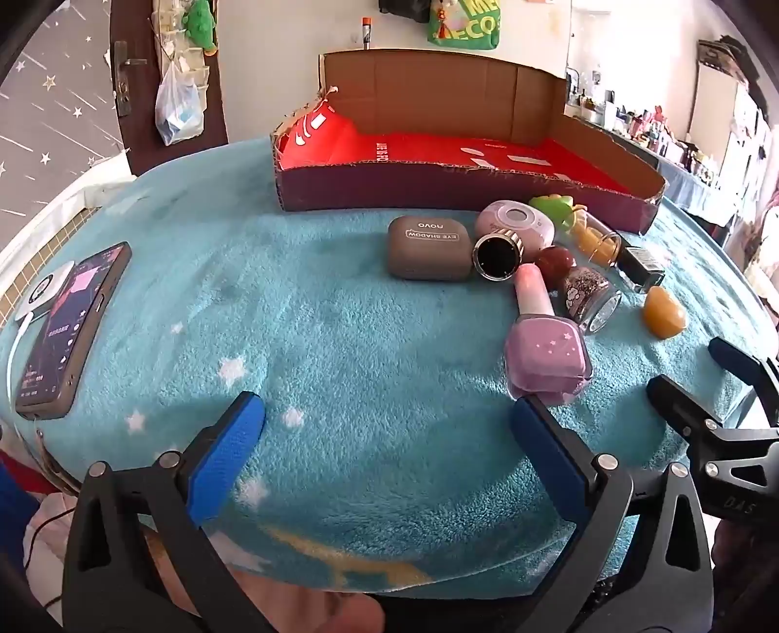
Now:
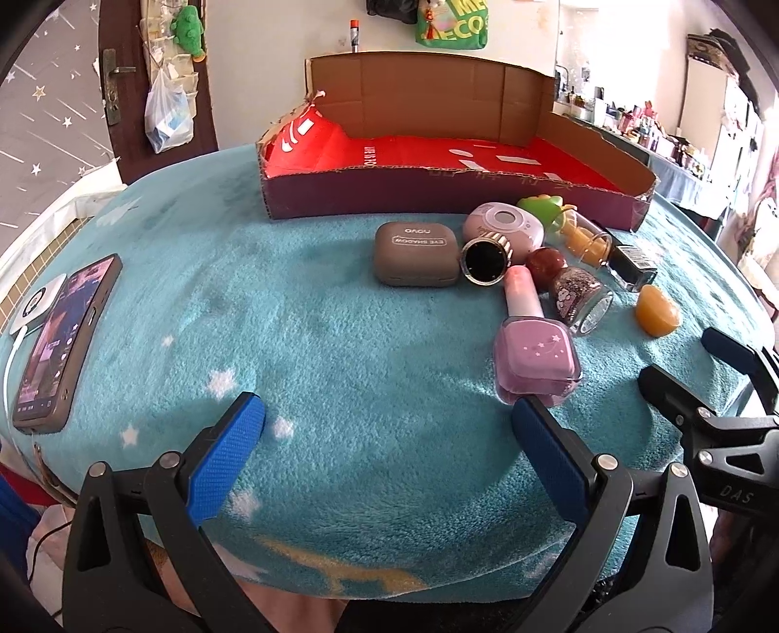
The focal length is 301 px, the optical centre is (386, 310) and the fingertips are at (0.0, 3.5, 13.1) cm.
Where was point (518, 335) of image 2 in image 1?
[530, 333]
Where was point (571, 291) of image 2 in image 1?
[580, 290]
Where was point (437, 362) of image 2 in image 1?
[449, 356]
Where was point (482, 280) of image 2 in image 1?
[494, 275]
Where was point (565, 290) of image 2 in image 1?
[573, 289]
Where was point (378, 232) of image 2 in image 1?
[391, 226]
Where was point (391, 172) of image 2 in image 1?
[405, 167]
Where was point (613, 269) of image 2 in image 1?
[622, 271]
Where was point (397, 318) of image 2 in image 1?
[409, 311]
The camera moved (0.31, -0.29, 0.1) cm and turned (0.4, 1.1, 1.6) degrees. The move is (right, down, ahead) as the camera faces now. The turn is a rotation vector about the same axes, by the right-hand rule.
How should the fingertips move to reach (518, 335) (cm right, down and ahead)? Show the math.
Same point in image 1: (530, 333)
Lens distortion: small
With the camera's turn undone = (530, 333) rotated by (-0.4, -1.1, -1.6) degrees = (524, 331)
Disparity in x = 524 - 518 = 6 px, too small to triangulate
Depth by eye ≈ 11.6 cm
Right of the camera ≈ 5.4 cm
Down from the camera ≈ 1.0 cm
From the fingertips = (right, down, depth) - fingertips = (5.4, 1.0, 11.6) - (0.0, 3.5, 13.1) = (5.4, -2.5, -1.5) cm
If I closed now, would that point be between the fingertips? no
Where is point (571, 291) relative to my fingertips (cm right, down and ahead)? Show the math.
Same point in image 1: (580, 290)
Lens distortion: too large to triangulate
Depth by eye ≈ 13.3 cm
Right of the camera ≈ 9.5 cm
Down from the camera ≈ -1.0 cm
From the fingertips = (right, down, depth) - fingertips = (9.5, -1.0, 13.3) - (0.0, 3.5, 13.1) = (9.5, -4.5, 0.2) cm
If I closed now, would that point be between the fingertips? no
